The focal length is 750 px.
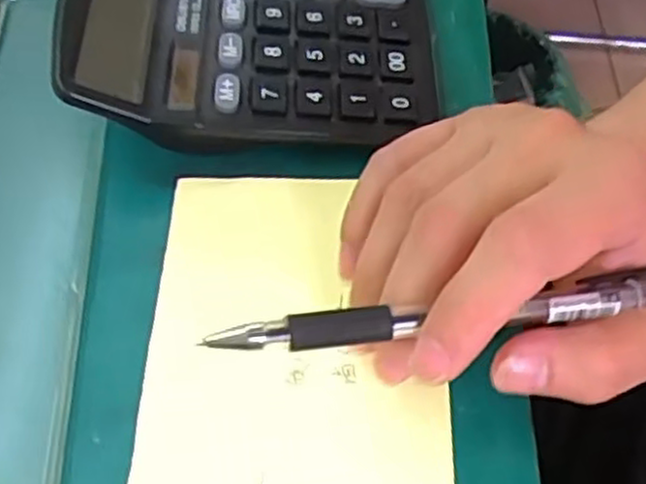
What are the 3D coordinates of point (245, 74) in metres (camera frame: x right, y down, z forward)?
(-0.030, -0.065, 0.292)

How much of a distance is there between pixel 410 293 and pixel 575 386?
5.4 cm

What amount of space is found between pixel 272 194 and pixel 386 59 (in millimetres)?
73

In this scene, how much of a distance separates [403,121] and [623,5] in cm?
132.7

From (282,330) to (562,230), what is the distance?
80 millimetres

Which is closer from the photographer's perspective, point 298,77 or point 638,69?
point 298,77

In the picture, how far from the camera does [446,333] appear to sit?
0.665ft

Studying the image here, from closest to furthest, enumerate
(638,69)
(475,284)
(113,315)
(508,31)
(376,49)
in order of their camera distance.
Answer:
(475,284) < (113,315) < (376,49) < (508,31) < (638,69)

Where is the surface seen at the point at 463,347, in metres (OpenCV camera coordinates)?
(0.038, 0.028, 0.202)

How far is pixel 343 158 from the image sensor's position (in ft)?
0.966

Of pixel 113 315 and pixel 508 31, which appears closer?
pixel 113 315

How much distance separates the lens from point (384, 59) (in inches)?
12.01

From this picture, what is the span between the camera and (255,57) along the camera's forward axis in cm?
29.8

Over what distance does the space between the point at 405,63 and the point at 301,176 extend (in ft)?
0.212

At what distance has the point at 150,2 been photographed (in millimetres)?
304

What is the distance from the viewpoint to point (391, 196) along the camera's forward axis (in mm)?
234

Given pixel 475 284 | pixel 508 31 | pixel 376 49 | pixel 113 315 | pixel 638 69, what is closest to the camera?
pixel 475 284

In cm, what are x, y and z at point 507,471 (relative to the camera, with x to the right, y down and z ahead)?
(5.7, 7.1, 23.5)

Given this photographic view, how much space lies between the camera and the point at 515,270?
0.641 feet

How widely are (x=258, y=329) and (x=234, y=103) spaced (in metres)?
0.110

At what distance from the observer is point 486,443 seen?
0.237 meters

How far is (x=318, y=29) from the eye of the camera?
0.310m

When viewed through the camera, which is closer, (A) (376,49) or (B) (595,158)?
(B) (595,158)
